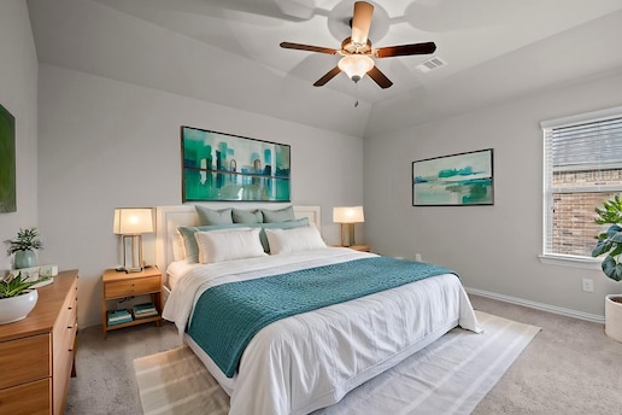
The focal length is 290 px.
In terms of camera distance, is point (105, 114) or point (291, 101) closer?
point (105, 114)

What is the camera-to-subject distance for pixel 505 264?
3.54m

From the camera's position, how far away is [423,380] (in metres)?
2.01

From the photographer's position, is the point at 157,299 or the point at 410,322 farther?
the point at 157,299

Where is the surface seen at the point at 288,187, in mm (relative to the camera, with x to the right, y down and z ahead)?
(-308, -298, 4558)

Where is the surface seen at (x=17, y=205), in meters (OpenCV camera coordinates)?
(-2.08, -0.01, 2.33)

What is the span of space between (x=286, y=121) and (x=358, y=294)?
3.24m

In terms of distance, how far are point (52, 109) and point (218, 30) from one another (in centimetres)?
176

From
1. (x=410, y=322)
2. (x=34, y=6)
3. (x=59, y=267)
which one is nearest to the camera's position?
(x=410, y=322)

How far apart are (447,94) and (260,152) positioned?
2.68m

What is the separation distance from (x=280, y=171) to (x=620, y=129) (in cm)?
400

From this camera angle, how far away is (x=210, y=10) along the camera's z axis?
104 inches

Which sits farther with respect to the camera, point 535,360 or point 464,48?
point 464,48

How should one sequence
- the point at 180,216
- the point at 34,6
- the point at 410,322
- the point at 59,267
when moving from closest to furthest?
1. the point at 410,322
2. the point at 34,6
3. the point at 59,267
4. the point at 180,216

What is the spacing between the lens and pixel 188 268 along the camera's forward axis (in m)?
2.98

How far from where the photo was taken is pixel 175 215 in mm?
3662

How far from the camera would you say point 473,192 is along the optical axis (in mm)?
3872

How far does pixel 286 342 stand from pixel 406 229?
368cm

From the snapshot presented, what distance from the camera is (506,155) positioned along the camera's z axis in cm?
353

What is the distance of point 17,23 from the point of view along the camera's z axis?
232 cm

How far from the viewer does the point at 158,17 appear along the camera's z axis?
2804 mm

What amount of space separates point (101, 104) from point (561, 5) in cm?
438

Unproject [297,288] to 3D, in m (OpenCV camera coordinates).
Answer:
(-0.09, 0.60, 2.19)
